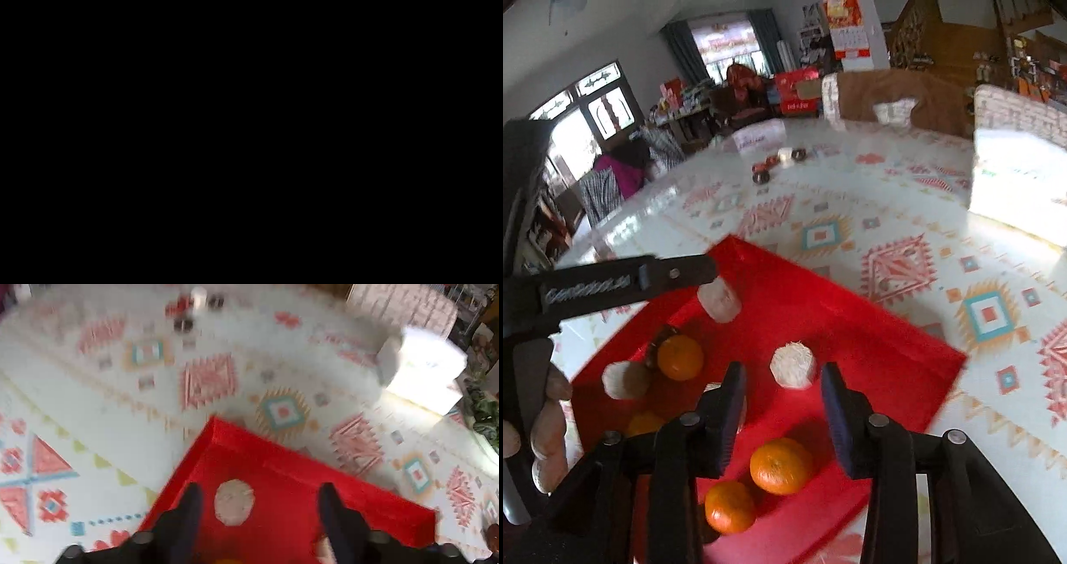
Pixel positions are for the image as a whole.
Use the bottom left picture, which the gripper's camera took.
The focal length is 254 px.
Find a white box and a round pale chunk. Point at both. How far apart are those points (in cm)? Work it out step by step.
White box: at (423, 369), depth ≈ 31.2 cm
Round pale chunk: at (233, 501), depth ≈ 16.6 cm
Difference in the image plane ≈ 28.8 cm
Depth difference = 31.2 - 16.6 = 14.6 cm
Total distance = √(difference in the image plane² + depth difference²) = √(28.8² + 14.6²) = 32.3 cm
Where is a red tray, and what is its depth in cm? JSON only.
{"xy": [364, 493], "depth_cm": 20.4}
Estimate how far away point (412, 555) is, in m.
0.06
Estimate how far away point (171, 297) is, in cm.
38.5
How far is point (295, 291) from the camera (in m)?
0.51
